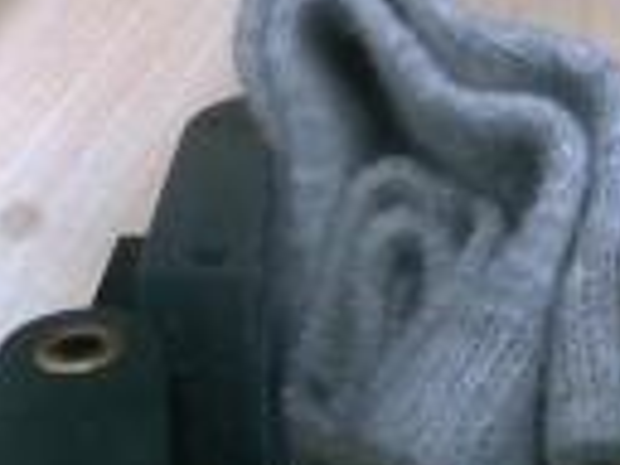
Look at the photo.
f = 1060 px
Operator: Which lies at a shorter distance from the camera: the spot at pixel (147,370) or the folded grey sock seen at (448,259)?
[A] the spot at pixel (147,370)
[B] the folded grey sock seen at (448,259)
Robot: A
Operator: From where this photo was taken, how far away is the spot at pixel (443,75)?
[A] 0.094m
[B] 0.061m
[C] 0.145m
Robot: A
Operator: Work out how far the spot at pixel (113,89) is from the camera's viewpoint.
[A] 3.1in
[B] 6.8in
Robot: B
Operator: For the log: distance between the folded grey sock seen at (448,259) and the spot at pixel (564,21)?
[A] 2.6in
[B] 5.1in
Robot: B
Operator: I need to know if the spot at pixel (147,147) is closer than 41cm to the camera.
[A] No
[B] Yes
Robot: B
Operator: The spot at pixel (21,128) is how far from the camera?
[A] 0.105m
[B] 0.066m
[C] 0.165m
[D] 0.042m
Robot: C
